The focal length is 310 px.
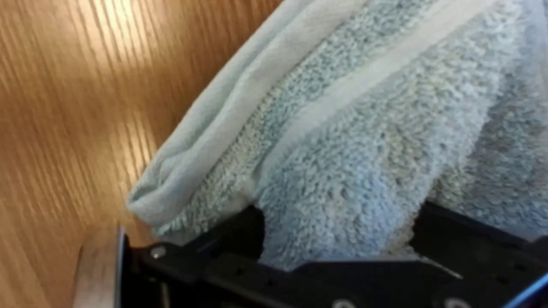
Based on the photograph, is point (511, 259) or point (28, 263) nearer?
point (511, 259)

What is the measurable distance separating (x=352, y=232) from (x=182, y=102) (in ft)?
0.274

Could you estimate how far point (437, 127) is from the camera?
4.37 inches

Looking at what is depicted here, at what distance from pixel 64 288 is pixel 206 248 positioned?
0.092 meters

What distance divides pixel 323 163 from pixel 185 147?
5.5 centimetres

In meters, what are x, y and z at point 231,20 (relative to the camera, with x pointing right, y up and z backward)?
(-0.016, 0.050, -0.116)

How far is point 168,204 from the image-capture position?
128mm

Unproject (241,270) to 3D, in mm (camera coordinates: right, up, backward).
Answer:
(-9, -31, -84)

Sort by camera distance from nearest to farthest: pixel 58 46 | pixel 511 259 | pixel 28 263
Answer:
pixel 511 259, pixel 58 46, pixel 28 263

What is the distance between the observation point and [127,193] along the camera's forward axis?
133 mm

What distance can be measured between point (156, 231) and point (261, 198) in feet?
0.155

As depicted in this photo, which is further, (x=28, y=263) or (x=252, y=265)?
(x=28, y=263)

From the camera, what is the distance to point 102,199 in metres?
0.133

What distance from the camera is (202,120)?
12.2 centimetres

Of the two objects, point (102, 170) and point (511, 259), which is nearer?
point (511, 259)

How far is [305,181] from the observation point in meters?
0.119

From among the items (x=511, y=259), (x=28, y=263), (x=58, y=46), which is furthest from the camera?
(x=28, y=263)

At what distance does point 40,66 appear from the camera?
115 mm

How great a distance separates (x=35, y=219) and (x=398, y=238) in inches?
5.97

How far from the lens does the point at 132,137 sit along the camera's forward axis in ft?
0.414

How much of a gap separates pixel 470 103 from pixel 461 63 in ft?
0.046

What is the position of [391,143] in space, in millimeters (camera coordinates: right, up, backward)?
(42, 4, -115)

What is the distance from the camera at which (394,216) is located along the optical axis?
122 millimetres
